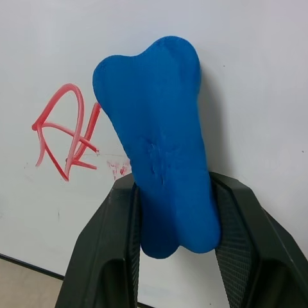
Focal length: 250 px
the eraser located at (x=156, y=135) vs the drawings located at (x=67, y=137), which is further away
The drawings
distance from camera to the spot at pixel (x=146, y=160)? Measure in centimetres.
About 8.3 centimetres
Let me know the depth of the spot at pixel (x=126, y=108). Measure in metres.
About 0.083 metres
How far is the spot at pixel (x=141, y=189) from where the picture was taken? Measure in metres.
About 0.083 metres
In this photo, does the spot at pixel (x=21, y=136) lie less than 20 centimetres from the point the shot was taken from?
Yep
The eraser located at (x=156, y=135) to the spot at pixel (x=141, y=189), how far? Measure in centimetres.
About 1.8 centimetres
